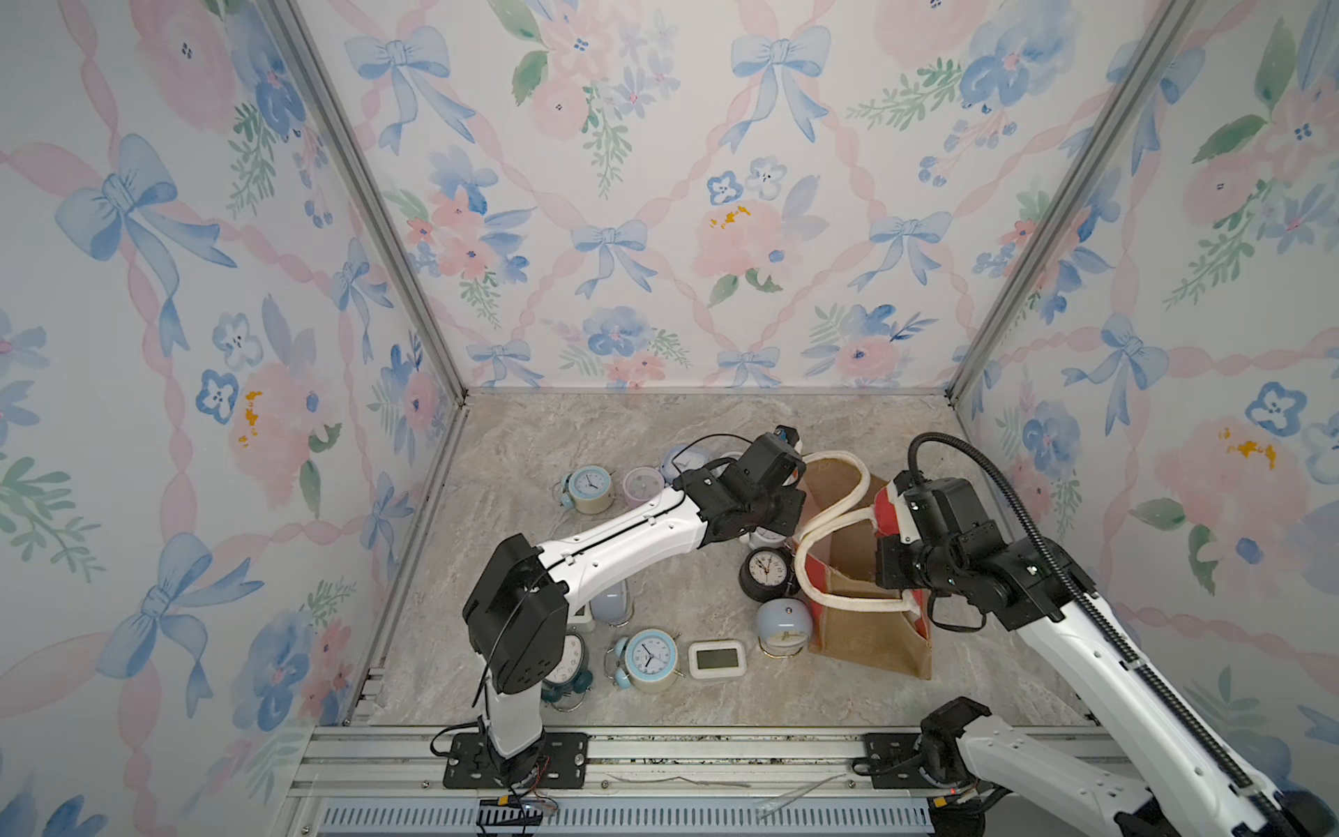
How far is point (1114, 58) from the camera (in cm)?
76.2
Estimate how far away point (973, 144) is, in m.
0.853
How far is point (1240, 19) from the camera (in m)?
0.641
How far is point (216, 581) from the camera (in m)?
0.602
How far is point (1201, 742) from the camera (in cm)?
40.2
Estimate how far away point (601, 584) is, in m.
0.502
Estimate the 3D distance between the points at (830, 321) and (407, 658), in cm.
103.1
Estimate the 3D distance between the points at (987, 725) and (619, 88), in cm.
102.7
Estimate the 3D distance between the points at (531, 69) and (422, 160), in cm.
24.5
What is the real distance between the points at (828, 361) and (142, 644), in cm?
119.6
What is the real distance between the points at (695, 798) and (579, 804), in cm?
16.3
